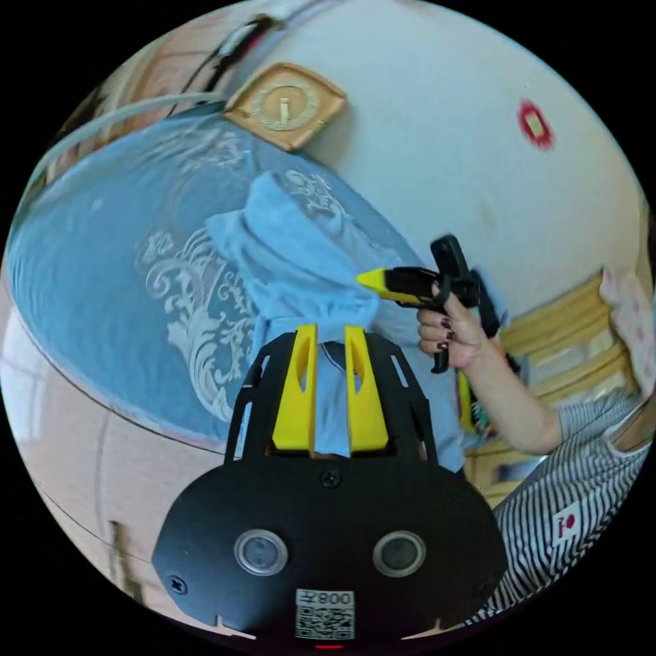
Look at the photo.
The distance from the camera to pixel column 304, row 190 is 57.8 centimeters.
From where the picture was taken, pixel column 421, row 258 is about 123.3 centimeters away.
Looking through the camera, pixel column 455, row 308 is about 21.2 centimeters away.
